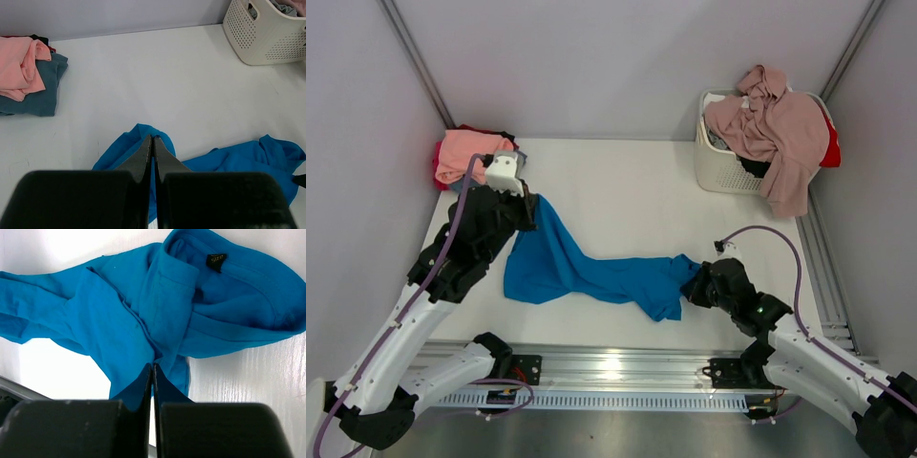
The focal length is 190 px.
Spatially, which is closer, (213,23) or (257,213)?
(257,213)

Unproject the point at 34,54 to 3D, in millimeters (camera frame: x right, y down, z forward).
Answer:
(-293, -151, 449)

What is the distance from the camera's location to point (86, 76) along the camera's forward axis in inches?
22.03

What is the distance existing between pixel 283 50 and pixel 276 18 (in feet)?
0.452

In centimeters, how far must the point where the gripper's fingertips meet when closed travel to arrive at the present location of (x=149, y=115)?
37.3

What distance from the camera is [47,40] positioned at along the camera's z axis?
0.564 m

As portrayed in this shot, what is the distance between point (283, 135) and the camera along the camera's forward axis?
0.529 m

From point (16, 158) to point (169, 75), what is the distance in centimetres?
46.3

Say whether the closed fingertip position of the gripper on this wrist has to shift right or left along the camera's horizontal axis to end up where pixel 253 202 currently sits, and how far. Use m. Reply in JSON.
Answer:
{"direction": "right", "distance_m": 0.018}

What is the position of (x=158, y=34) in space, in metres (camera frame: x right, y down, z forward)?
(0.014, -0.289, 0.660)

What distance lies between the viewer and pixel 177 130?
0.509 m

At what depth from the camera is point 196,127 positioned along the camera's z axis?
517 millimetres

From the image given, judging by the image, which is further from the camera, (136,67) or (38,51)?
(136,67)

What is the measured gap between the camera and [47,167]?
44.2 centimetres

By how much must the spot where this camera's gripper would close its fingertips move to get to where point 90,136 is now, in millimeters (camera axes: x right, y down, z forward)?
(-165, 36, 332)

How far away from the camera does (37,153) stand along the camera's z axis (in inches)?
17.82

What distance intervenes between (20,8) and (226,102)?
0.638m

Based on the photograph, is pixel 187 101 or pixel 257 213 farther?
pixel 187 101

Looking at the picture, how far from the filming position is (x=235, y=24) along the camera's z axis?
61.2 cm

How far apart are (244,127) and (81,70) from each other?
0.512 meters

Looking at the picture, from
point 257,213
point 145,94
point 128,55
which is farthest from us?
point 128,55

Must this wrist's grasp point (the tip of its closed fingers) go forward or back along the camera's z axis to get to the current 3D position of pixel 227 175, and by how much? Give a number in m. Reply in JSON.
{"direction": "back", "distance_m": 0.115}

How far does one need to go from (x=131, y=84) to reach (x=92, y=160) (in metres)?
0.245

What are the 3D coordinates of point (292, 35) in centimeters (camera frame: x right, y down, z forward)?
(37.8, -22.0, 50.8)

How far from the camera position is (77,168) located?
1.462 ft

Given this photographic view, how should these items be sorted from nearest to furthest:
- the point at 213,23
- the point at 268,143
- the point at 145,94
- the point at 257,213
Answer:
the point at 257,213 < the point at 268,143 < the point at 145,94 < the point at 213,23

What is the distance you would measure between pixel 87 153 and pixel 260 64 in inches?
23.91
